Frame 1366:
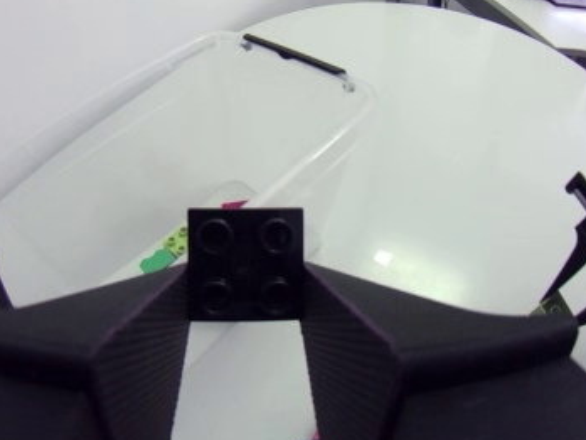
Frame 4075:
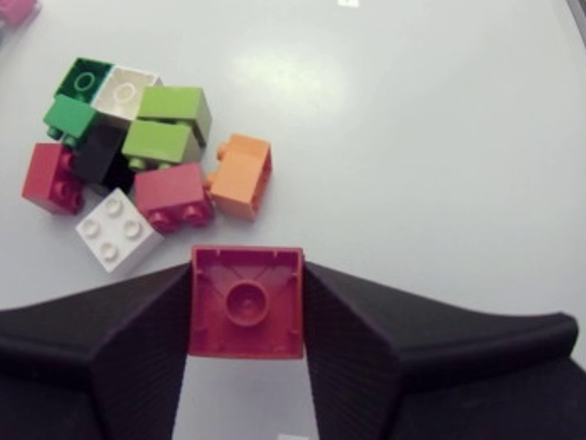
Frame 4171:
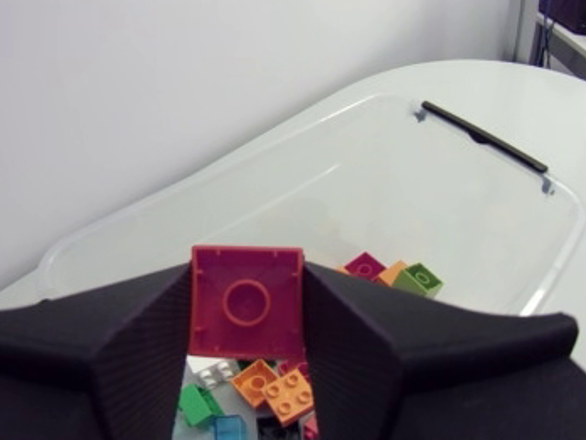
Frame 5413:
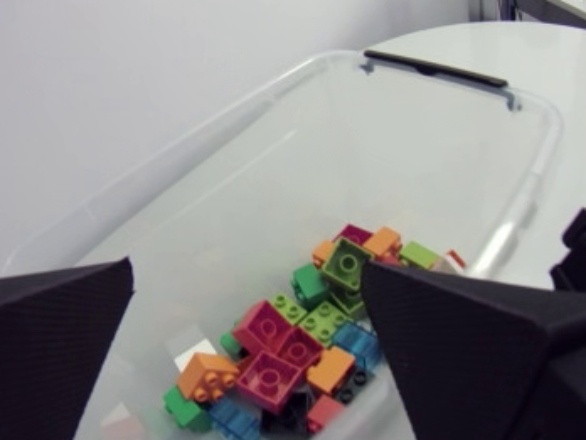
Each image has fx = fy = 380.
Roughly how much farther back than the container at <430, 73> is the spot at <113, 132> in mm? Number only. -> 210
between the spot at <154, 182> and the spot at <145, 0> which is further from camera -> spot at <145, 0>
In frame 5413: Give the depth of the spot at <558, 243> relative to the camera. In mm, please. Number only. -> 303
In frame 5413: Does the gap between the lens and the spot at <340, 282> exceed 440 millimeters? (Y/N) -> N.
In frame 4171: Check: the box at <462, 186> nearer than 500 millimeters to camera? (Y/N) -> Y.
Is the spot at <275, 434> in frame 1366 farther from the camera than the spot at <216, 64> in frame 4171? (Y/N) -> N.
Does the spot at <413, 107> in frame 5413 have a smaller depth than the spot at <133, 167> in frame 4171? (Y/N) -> Y.
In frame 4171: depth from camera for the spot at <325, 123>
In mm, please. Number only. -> 261
